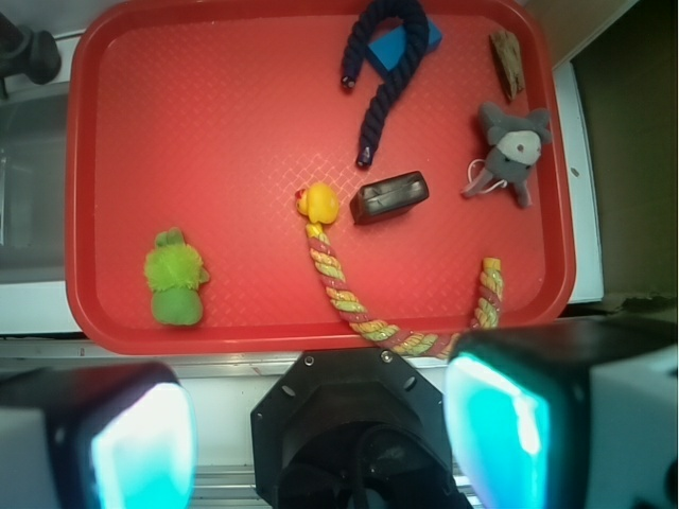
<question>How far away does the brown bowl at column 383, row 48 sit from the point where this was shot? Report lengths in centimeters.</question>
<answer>I don't see any brown bowl in this image.</answer>
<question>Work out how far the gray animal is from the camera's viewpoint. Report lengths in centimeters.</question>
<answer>~26.0 centimetres.</answer>
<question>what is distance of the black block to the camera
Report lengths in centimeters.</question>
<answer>~25.6 centimetres.</answer>
